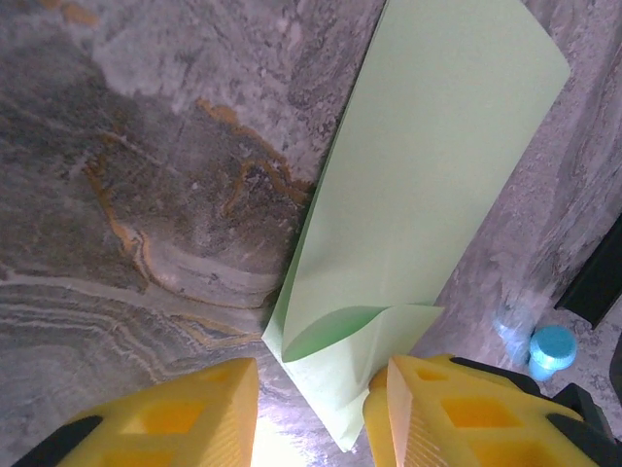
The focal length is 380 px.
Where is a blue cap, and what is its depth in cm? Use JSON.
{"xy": [554, 342], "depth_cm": 40.4}
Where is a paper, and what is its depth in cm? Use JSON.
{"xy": [461, 80], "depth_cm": 10.1}
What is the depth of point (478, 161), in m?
0.131
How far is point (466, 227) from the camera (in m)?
0.153
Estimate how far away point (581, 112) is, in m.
0.174
